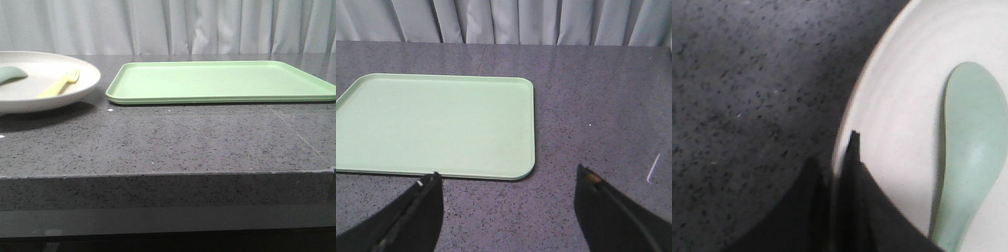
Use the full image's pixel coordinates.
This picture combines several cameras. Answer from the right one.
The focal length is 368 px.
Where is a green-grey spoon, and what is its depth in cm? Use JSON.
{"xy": [971, 151], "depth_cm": 18.6}
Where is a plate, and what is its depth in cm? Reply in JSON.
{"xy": [913, 90], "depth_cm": 17.4}
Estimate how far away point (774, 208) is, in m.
0.088
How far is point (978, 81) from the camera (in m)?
0.190
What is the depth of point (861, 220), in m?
0.084
